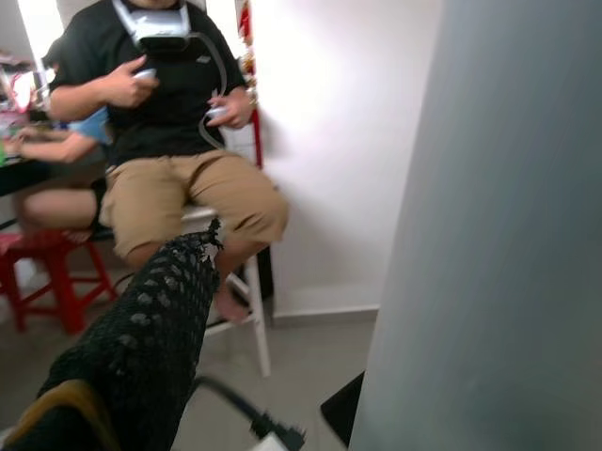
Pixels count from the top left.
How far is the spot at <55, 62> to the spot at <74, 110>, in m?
Approx. 0.141 metres.
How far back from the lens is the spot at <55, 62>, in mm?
Approx. 1011 millimetres.
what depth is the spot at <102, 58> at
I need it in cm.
Approx. 102.3 centimetres.
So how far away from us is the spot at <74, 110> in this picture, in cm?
Approx. 100.6 centimetres.
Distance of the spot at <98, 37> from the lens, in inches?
Approx. 39.6 inches.
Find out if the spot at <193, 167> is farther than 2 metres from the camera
No.
